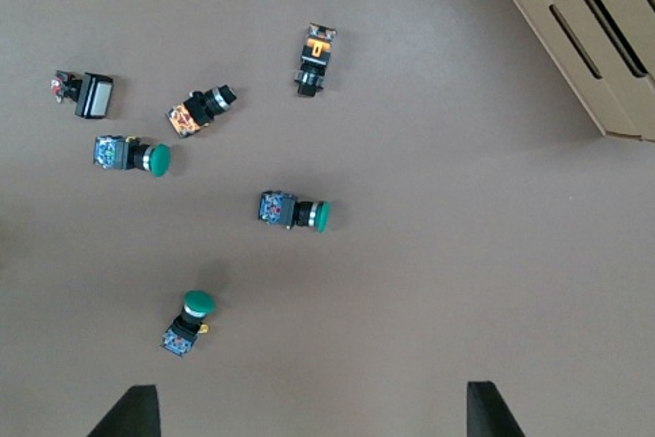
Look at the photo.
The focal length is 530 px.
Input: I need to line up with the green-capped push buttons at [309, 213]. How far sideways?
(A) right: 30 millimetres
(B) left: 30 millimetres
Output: B
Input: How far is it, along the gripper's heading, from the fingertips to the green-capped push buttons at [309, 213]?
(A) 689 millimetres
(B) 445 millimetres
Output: B
